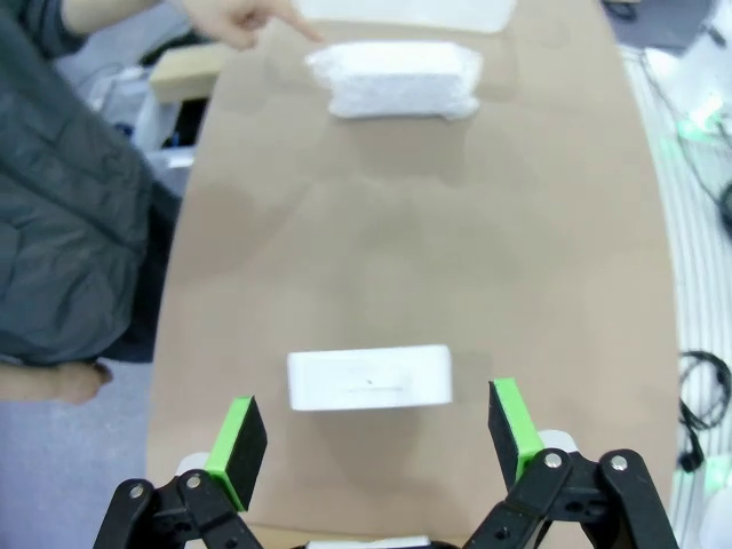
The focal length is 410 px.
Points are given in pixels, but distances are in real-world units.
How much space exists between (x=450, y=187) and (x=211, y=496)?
0.41 meters

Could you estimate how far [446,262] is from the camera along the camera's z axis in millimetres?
423

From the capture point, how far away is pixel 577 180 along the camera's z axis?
0.45 m

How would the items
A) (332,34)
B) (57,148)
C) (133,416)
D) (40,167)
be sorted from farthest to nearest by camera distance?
1. (133,416)
2. (332,34)
3. (57,148)
4. (40,167)

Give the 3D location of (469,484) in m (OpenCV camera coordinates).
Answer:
(0.098, 0.199, 0.368)

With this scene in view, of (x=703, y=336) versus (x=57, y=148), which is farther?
(x=703, y=336)

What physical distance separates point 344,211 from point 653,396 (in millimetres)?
408

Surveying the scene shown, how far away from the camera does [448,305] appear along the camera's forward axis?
412 millimetres

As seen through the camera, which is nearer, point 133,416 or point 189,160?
point 133,416

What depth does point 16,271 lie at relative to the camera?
31.4cm

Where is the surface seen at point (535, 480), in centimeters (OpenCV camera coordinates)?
(4.0, 4.8, 8.6)

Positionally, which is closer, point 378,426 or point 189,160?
point 378,426

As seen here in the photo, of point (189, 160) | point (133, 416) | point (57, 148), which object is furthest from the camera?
point (189, 160)

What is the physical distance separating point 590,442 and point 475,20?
21.46 inches

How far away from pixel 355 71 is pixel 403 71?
50mm

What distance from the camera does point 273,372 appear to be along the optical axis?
0.40m

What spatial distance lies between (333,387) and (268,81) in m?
0.39

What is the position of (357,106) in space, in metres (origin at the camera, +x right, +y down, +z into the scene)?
(-0.014, -0.197, 0.443)

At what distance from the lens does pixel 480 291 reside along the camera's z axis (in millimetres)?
415

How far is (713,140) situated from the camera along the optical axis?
615 mm

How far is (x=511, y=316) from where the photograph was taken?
16.07 inches

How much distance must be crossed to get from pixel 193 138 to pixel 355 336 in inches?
52.56

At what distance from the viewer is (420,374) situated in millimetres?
327
